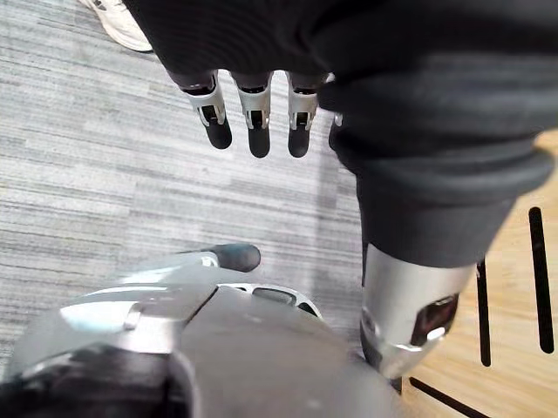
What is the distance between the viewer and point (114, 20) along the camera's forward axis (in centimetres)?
56.4

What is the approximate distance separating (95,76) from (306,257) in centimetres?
62.3

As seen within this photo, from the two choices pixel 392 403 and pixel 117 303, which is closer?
pixel 392 403

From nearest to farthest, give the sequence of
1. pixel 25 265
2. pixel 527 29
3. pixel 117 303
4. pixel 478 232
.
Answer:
1. pixel 527 29
2. pixel 478 232
3. pixel 117 303
4. pixel 25 265

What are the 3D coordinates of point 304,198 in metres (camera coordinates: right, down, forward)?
(0.046, -0.048, 0.667)

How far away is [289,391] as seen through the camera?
0.081 m

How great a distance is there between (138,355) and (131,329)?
0.012 meters

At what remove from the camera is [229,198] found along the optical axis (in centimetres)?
61.5

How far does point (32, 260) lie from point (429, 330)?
26.83 inches

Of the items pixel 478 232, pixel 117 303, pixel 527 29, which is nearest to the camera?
pixel 527 29

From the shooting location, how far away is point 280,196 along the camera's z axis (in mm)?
649

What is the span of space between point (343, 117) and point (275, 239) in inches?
22.51

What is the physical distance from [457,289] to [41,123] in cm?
75.1

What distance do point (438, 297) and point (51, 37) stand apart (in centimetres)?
84.9

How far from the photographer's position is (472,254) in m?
0.065

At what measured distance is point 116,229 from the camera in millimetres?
545

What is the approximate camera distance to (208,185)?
606 mm

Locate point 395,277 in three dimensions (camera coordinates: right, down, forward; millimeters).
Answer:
(30, 17, 73)

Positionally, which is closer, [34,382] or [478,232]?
[478,232]

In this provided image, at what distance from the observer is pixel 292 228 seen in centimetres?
64.6

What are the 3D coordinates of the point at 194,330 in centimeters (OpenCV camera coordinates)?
(-3.7, 4.6, 10.7)

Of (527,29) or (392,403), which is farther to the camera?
(392,403)

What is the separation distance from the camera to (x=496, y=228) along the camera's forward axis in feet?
0.206
